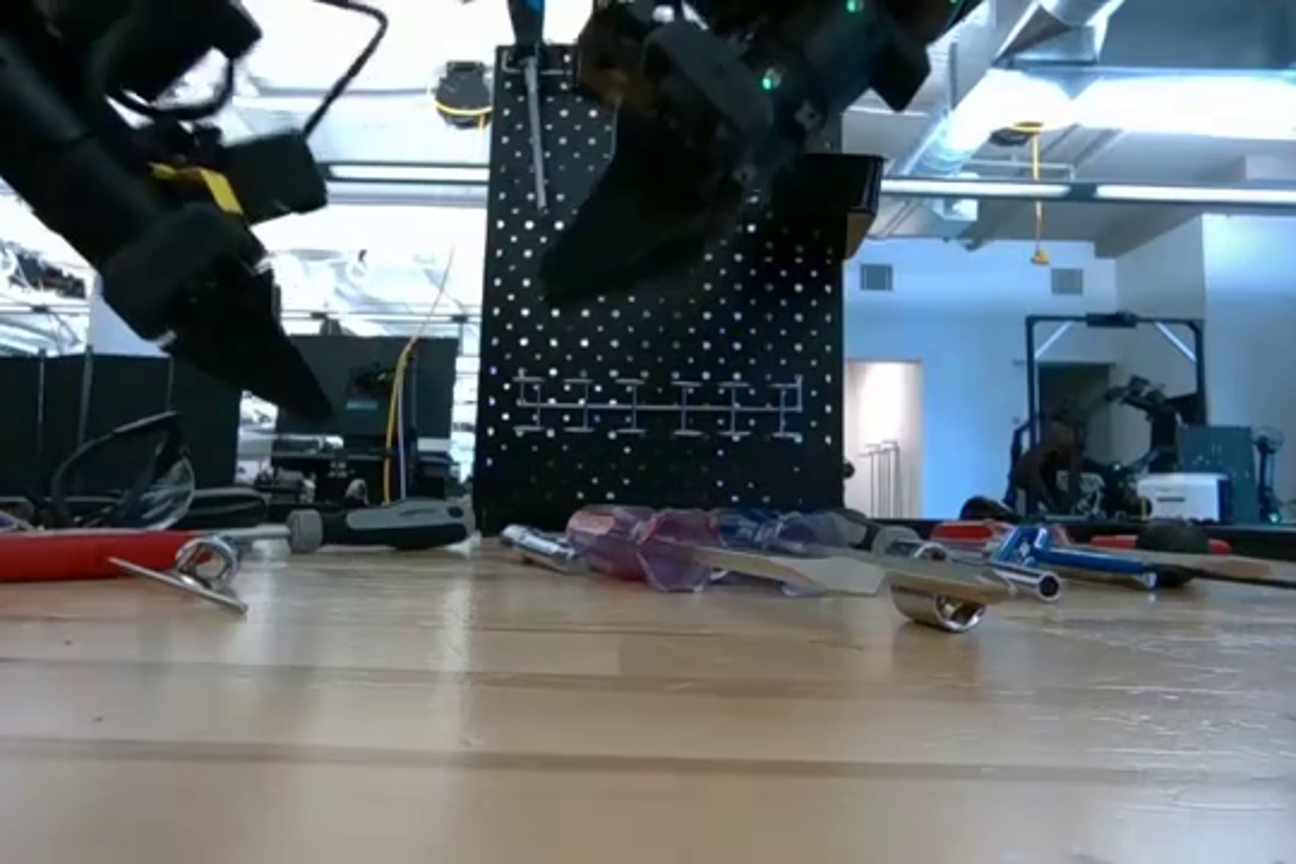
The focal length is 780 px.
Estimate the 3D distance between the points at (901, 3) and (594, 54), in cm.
15.5
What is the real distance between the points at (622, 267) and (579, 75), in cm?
9.6
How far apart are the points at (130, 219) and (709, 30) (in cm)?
25.9
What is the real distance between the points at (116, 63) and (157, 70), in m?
0.015
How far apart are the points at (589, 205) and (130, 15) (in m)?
0.202
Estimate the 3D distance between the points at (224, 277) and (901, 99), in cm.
33.3
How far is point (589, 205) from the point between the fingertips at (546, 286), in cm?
4.6
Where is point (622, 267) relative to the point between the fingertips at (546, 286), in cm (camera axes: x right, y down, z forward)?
3.5, -1.5, 3.0
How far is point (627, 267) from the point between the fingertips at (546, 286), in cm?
5.1
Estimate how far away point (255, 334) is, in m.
0.361
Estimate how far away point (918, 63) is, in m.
0.375
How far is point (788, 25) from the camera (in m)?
0.365
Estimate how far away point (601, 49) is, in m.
0.354
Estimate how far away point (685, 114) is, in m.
0.315
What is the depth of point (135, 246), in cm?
28.9
